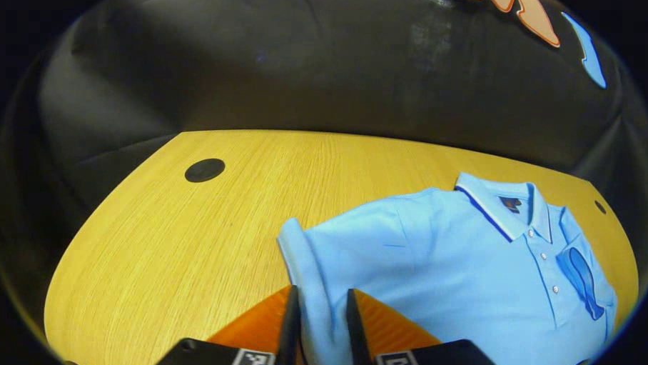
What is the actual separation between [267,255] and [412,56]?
32.9 cm

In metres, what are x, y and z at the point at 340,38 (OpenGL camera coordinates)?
(0.021, 0.224, -0.252)

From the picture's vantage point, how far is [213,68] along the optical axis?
0.280m

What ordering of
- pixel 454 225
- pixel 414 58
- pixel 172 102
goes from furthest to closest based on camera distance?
1. pixel 172 102
2. pixel 414 58
3. pixel 454 225

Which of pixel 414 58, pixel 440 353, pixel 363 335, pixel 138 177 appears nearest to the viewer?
pixel 440 353

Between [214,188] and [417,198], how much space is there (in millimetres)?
204

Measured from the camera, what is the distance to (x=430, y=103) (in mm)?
305

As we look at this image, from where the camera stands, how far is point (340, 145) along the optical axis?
307 mm

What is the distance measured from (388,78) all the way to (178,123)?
36.4 cm

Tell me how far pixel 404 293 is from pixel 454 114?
0.317 metres

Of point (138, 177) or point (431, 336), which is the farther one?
point (138, 177)

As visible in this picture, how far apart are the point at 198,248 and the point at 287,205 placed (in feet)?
0.291

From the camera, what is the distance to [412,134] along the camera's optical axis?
0.343 meters

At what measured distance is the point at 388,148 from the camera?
1.012 feet

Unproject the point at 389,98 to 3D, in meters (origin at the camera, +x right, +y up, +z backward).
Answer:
(0.095, 0.143, -0.307)

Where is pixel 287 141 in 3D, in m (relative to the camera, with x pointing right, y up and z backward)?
(-0.050, 0.065, -0.310)

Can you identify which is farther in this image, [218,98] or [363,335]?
[218,98]

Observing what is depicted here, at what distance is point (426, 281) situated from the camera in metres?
0.140

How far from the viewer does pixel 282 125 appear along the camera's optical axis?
1.153ft

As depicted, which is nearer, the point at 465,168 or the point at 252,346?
the point at 252,346

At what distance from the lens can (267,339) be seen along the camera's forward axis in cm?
7.4

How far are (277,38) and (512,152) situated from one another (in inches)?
17.71

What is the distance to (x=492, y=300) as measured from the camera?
0.118m
